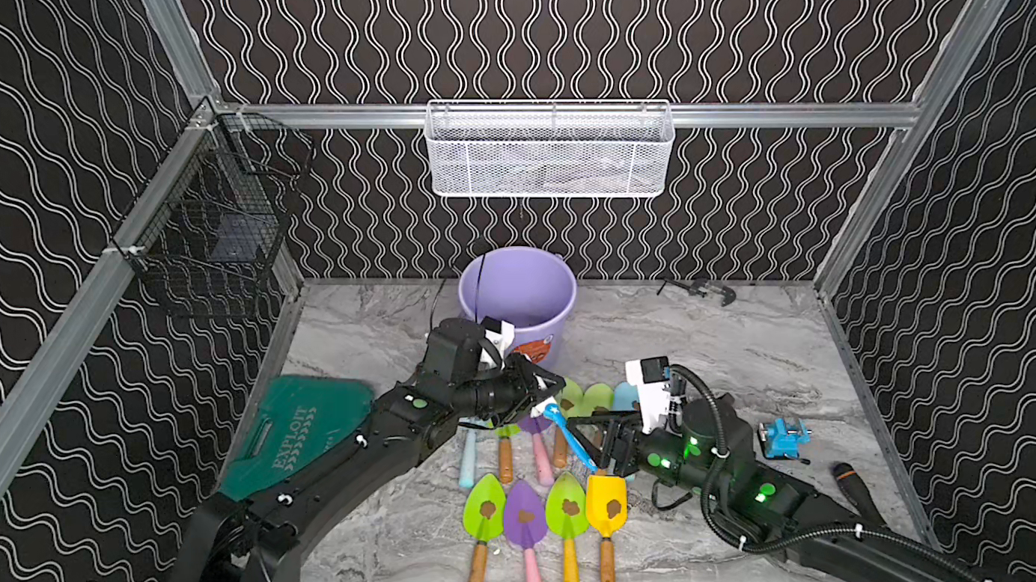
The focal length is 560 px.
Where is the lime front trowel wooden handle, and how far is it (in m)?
(485, 508), 0.905 m
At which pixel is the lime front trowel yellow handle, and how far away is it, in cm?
(566, 506), 90.7 cm
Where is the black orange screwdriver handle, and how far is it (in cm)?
(848, 485), 90.9 cm
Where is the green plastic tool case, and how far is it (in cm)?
(296, 408), 96.9 cm
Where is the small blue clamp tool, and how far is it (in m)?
(784, 435), 0.928 m
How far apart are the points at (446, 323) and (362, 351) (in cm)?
50.3
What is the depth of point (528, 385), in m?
0.708
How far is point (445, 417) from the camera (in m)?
0.631
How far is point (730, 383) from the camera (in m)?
1.071
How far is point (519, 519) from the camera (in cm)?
89.6
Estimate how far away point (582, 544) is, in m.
0.877
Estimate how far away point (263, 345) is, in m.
1.154
